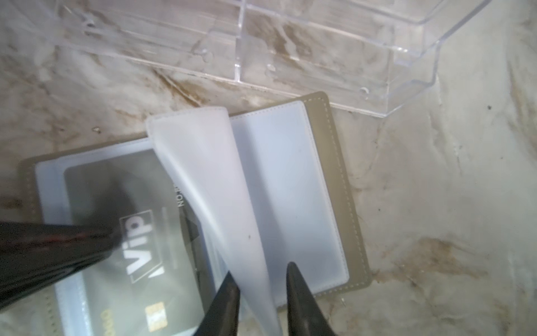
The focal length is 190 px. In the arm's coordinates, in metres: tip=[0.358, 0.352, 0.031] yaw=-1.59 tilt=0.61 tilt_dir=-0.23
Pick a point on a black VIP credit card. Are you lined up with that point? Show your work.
Black VIP credit card: pixel (142, 289)
Where the gripper would land if lowered straight down: (265, 274)
Error right in the image ≈ -0.062 m
Error up in the image ≈ -0.008 m
Image right, in the arm's axes = (cos(yaw), sin(yaw)) = (cos(-1.59), sin(-1.59)) = (-0.019, -1.000)
Image up, in the arm's axes = (-sin(yaw), cos(yaw)) = (1.000, -0.019)
Move = error right * image right + error up * image up = -0.062 * (-0.019, -1.000) + (-0.008) * (1.000, -0.019) = (-0.007, 0.062) m
Goal = tip + move = (0.358, 0.352) + (-0.007, 0.062) = (0.351, 0.414) m
Distance to move = sqrt((-0.007)^2 + 0.062^2) = 0.062 m
Lined up (within 0.02 m)? 0.062 >= 0.02, so no
